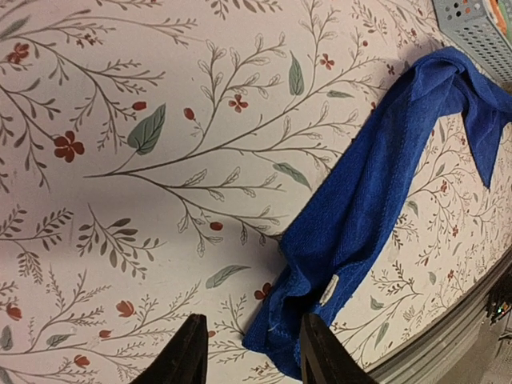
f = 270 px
### Need to align with the basket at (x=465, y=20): what's my horizontal and vertical correction, in cm? Reply in plain English.
Shift 27.0 cm to the right and 18.3 cm up.

### Give the horizontal offset in the image from the fingertips to the cloth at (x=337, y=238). Answer in cm. Reply in plain English.
I'd say 6.1 cm to the right.

### Along the approach direction, how far must the gripper still advance to reach the cloth, in cm? Reply in plain English.
9.6 cm in the pointing direction.

